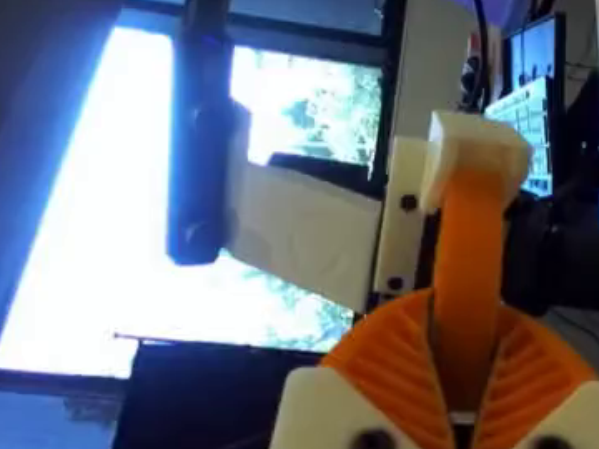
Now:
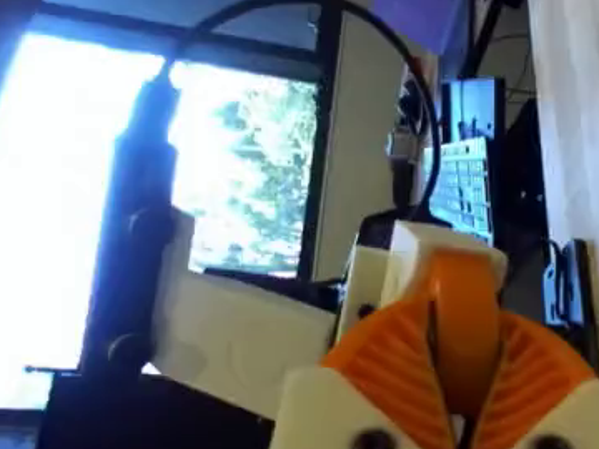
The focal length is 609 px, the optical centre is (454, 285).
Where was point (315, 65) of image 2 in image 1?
[380, 50]
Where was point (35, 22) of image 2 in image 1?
[123, 16]
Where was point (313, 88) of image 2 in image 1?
[379, 74]
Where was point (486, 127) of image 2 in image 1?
[546, 69]
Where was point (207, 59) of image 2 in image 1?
[275, 46]
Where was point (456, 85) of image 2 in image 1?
[517, 38]
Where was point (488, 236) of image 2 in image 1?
[547, 179]
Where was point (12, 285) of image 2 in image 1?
[101, 261]
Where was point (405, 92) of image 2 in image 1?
[467, 68]
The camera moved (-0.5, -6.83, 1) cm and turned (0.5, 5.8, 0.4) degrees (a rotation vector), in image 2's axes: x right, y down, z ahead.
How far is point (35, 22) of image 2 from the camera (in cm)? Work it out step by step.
In image 1: (123, 16)
Lens distortion: small
Corrected for the turn = (123, 16) rotated by (-0.5, -5.8, -0.4) degrees = (38, 8)
Disparity in y = 8 − 22 = -14 px
Pixels from centre = 8 − 285 = -277 px
Depth = (focal length × move down − pixels from centre × move ahead) ÷ disparity = (609 × (-6.83) − (-277) × 1) ÷ (-14) = (-4159.47 − (-277)) ÷ (-14) = -3882.47 ÷ (-14) = 277.3 cm
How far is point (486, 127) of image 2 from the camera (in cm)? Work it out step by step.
In image 1: (546, 69)
Lens distortion: small
Corrected for the turn = (546, 69) rotated by (-0.5, -5.8, -0.4) degrees = (482, 77)
Disparity in y = 77 − 127 = -50 px
Pixels from centre = 77 − 285 = -208 px
Depth = (focal length × move down − pixels from centre × move ahead) ÷ disparity = (609 × (-6.83) − (-208) × 1) ÷ (-50) = (-4159.47 − (-208)) ÷ (-50) = -3951.47 ÷ (-50) = 79.0 cm
